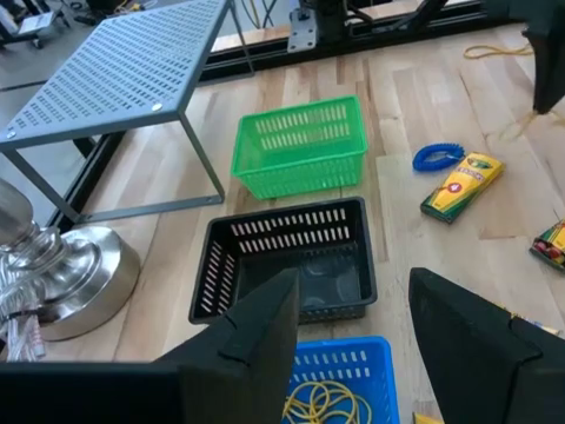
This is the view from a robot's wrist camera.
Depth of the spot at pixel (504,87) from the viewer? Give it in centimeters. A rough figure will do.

Close to 49 cm.

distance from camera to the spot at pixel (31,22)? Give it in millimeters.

That's 4073 mm.

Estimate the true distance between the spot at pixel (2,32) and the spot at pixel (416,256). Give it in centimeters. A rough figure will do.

Estimated: 500 cm.

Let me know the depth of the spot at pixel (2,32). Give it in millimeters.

Around 4040 mm.

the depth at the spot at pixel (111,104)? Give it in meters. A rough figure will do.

Roughly 0.43 m from the viewpoint.

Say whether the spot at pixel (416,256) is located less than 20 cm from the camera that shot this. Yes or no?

no

